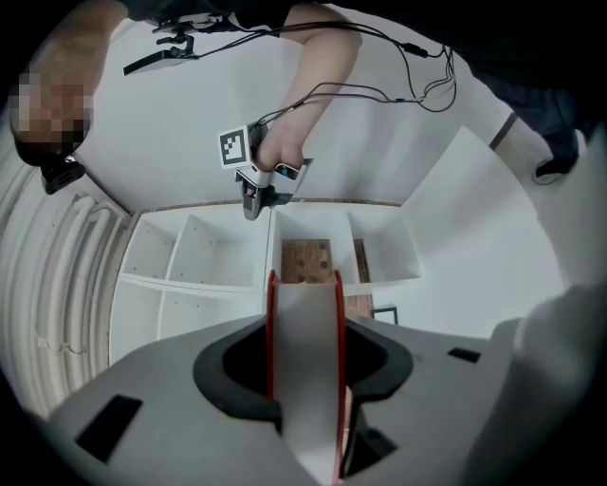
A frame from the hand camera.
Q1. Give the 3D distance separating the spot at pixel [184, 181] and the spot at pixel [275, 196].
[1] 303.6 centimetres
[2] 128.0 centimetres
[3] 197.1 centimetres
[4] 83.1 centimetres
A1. 4

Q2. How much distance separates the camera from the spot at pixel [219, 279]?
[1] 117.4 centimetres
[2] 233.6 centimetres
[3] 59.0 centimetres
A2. 3

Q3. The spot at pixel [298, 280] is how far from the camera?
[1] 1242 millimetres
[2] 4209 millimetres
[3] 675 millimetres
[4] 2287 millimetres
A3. 3

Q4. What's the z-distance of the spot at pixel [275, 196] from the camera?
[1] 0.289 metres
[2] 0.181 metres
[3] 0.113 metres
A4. 1

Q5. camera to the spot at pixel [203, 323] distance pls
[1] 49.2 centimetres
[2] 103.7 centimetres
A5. 1

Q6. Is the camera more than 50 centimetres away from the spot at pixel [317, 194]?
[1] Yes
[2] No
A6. 1

